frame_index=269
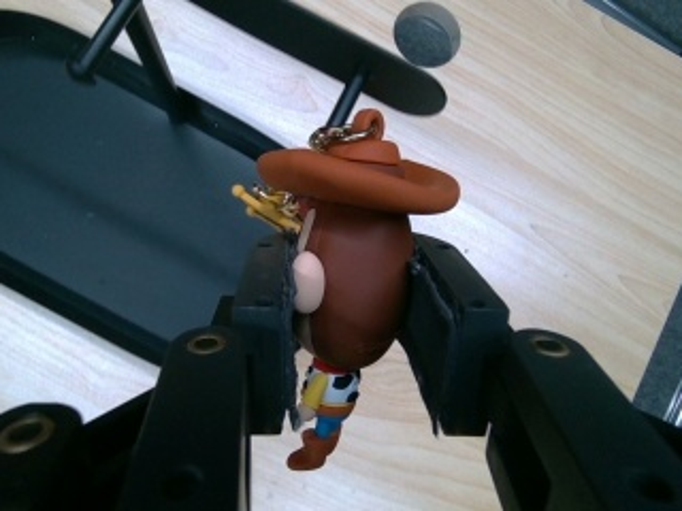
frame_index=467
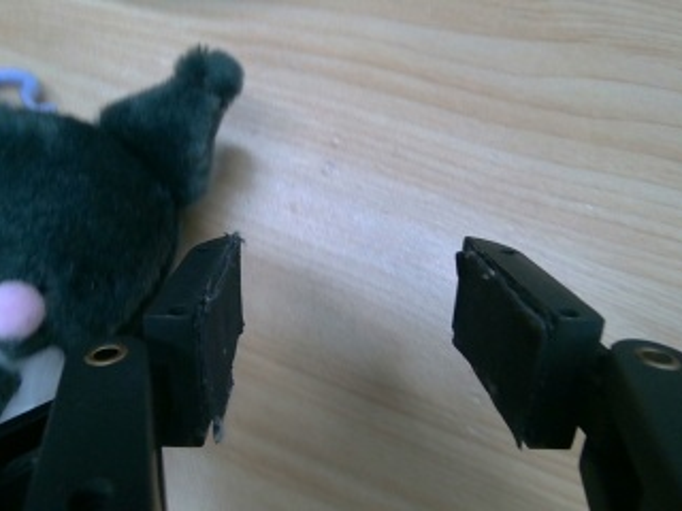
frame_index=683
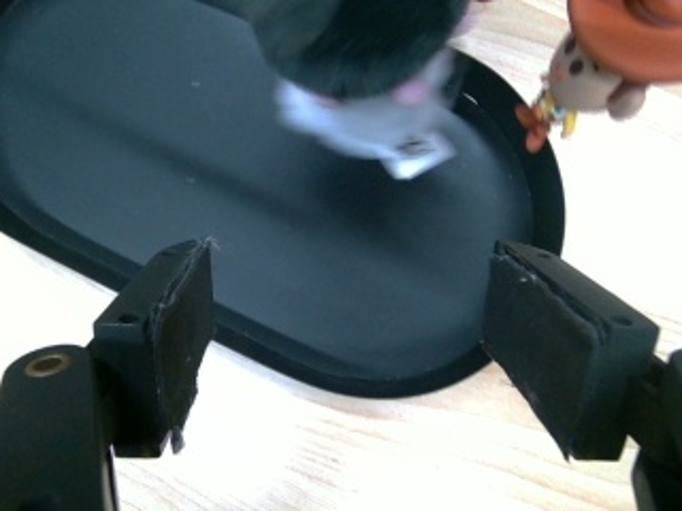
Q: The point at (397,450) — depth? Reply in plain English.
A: Looks like 21.8 cm.
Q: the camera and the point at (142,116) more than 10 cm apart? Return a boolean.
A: True
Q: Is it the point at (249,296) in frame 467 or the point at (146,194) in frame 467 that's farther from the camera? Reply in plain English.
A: The point at (249,296) in frame 467 is deeper.
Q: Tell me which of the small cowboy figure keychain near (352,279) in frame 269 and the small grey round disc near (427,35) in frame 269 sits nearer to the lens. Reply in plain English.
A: That's the small cowboy figure keychain.
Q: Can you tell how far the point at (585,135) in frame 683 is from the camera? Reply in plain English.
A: Close to 22.7 cm.
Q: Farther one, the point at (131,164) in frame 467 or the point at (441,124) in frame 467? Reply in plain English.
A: The more distant is the point at (441,124) in frame 467.
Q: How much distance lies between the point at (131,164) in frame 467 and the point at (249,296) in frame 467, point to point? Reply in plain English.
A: Looks like 4.8 cm.
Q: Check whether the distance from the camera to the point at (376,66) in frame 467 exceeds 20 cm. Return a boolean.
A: False
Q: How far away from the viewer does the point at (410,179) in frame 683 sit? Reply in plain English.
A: Roughly 22.3 cm.
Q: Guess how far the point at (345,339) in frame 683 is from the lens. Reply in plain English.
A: It's 22.0 cm away.
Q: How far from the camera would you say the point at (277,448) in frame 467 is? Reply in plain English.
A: Depth: 11.7 cm.
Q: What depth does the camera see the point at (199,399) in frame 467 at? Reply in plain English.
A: I'd estimate 7.1 cm.
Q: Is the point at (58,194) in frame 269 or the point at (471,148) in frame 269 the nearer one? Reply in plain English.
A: The point at (58,194) in frame 269 is the nearer one.
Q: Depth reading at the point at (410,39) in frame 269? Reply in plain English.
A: Maybe 33.3 cm.
